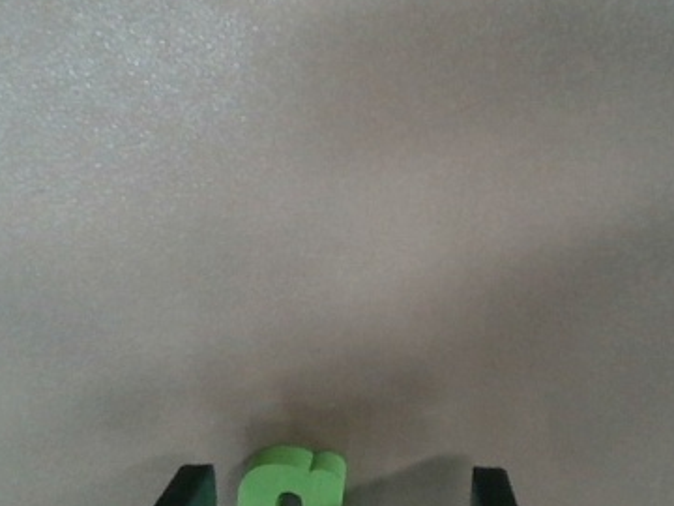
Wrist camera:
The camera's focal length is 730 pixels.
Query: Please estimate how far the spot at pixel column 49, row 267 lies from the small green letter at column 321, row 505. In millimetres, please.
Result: Approximately 79 mm.
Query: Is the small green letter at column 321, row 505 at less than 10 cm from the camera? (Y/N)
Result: N
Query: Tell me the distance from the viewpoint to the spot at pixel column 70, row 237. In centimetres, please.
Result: That's 16.0 cm.
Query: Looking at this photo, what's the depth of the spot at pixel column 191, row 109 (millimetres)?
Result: Maybe 151 mm.
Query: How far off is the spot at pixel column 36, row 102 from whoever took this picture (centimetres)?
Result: About 15.3 cm from the camera.
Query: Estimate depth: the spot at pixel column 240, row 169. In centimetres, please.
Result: That's 15.3 cm.
